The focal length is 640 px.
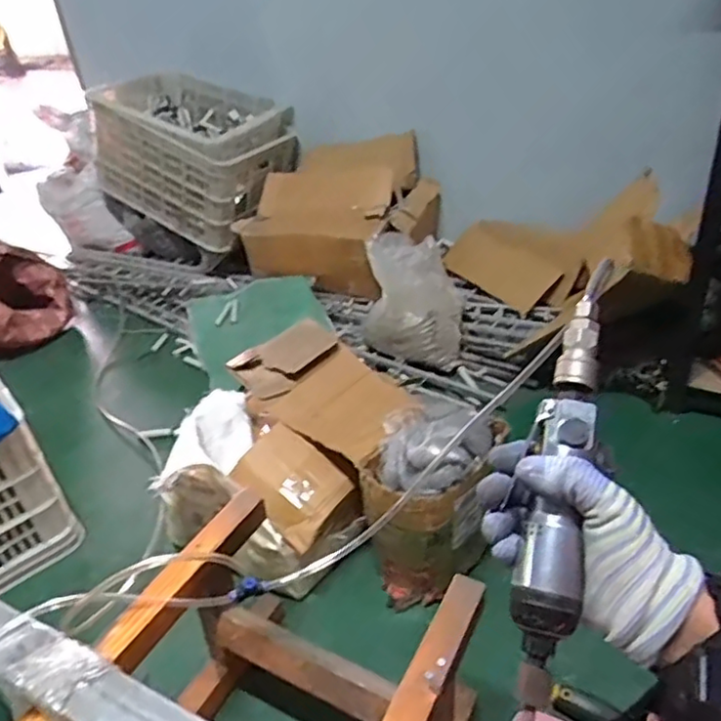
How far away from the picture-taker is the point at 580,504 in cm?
36.8

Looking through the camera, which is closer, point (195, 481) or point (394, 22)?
point (195, 481)

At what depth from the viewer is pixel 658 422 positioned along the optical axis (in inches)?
52.60

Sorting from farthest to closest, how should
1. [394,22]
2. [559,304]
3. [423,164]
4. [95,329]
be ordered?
[95,329] → [423,164] → [559,304] → [394,22]

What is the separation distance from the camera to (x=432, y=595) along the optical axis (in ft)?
3.166

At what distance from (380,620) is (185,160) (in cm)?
133.5

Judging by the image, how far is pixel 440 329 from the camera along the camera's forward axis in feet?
4.795

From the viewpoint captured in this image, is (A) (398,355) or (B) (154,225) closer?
(A) (398,355)

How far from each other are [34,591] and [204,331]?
2.453 feet

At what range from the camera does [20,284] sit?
1.782 meters

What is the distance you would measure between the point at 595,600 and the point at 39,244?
2518 millimetres

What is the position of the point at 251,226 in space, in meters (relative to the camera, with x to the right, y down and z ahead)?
(-0.318, -0.392, 1.860)

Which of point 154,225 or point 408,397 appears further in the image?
point 154,225

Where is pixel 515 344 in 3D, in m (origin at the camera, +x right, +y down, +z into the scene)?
(0.350, -0.036, 1.443)

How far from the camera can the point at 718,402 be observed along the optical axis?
1.249 meters

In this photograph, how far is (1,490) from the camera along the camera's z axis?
3.401 ft

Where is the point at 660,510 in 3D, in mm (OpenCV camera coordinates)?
(649, 324, 1378)

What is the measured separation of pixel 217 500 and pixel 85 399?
81.9 cm

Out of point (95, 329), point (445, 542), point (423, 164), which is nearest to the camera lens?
point (445, 542)

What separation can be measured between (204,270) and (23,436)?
100.2 cm

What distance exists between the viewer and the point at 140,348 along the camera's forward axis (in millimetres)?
1736

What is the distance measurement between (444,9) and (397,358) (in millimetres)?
705

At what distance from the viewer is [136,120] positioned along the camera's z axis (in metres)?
1.764
